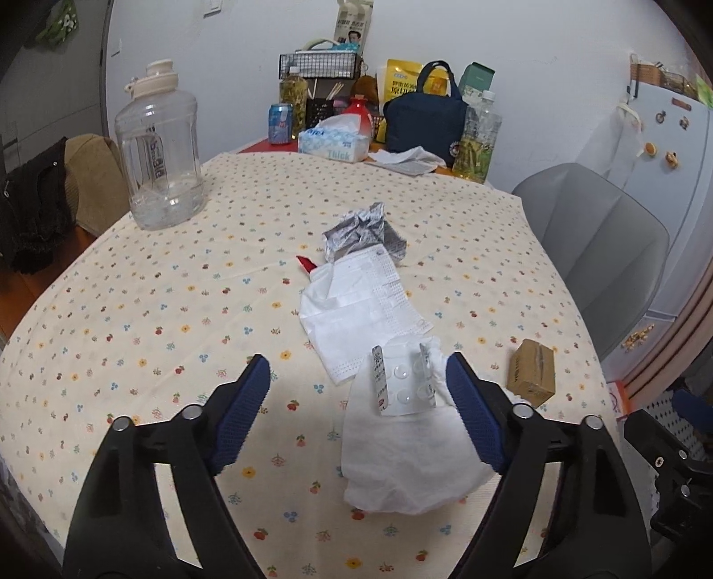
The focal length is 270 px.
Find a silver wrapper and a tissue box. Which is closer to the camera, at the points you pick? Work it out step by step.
Silver wrapper: at (365, 228), depth: about 23.1 cm
Tissue box: at (330, 143), depth: about 51.3 cm
Compare the depths: 23.1 < 51.3
Closer to the camera: silver wrapper
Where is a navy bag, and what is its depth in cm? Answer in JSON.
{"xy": [432, 121], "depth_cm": 57.0}
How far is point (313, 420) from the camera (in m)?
0.154
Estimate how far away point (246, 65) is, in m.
0.745
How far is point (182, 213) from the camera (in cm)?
30.7
